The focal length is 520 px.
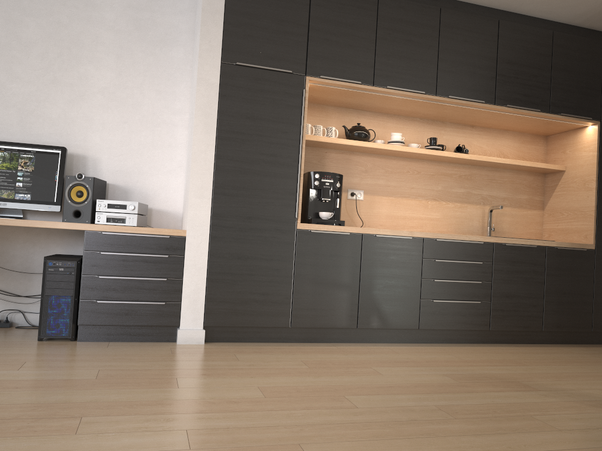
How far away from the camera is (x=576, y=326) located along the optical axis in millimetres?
4323

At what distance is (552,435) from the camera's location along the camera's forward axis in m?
2.08

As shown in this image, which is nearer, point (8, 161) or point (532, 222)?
point (8, 161)

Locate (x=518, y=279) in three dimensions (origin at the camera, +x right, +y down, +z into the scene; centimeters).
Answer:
(174, 44, 417)

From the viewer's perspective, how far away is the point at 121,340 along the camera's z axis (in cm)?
337

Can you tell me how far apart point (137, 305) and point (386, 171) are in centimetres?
235

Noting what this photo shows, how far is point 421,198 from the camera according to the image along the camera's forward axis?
181 inches

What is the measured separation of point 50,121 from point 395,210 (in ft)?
9.21

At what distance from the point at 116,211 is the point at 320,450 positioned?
240 centimetres

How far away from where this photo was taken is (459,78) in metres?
4.05

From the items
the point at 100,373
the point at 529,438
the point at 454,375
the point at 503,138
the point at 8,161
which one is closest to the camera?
the point at 529,438

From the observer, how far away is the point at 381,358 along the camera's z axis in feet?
11.0

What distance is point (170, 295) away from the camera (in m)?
3.42

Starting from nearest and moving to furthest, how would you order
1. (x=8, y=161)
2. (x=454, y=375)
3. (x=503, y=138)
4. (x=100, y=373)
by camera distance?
(x=100, y=373) < (x=454, y=375) < (x=8, y=161) < (x=503, y=138)

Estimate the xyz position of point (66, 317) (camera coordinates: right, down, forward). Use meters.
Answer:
(-1.47, 0.58, 3.27)

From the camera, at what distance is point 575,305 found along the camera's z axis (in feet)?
14.2

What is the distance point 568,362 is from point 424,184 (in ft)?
5.97

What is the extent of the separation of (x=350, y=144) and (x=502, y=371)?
1999 mm

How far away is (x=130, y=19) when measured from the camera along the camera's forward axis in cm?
395

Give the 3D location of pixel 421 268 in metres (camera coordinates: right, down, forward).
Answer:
(0.91, 0.32, 3.93)

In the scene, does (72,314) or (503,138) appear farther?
(503,138)

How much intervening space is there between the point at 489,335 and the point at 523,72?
7.02 ft

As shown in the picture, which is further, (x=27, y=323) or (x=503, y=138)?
(x=503, y=138)
